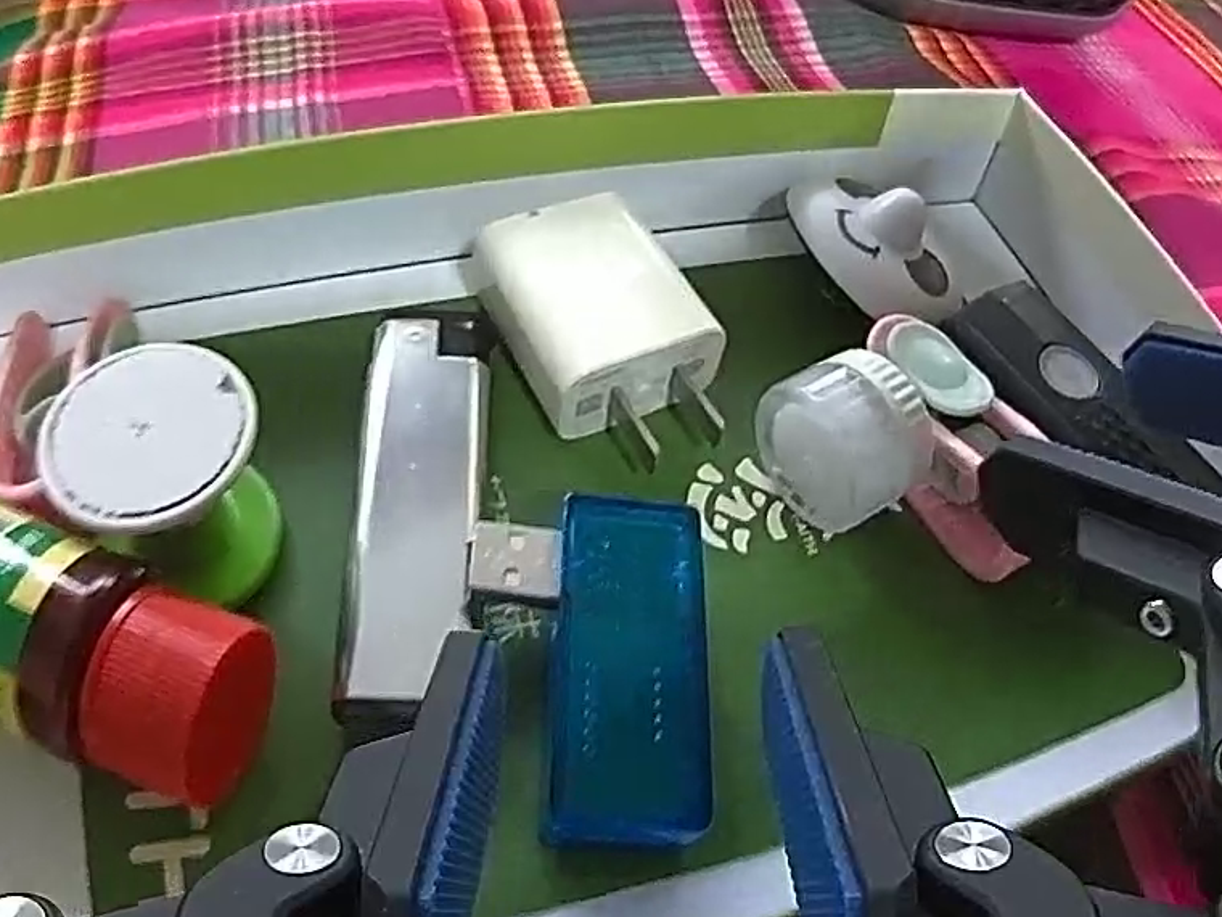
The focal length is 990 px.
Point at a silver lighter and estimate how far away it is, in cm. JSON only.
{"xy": [409, 517], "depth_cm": 15.1}
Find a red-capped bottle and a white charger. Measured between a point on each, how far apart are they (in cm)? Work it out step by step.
Red-capped bottle: pixel (63, 629), depth ~ 11.0 cm
White charger: pixel (594, 316), depth ~ 16.9 cm
Gap in the image plane ~ 7.9 cm
Depth gap = 16.9 - 11.0 = 5.9 cm
Straight-line distance = sqrt(gap in the image plane**2 + depth gap**2) = sqrt(7.9**2 + 5.9**2) = 9.9 cm
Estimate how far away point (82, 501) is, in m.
0.121
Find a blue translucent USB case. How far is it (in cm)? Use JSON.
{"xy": [629, 758], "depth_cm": 12.5}
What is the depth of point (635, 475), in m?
0.173
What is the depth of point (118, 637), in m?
0.111
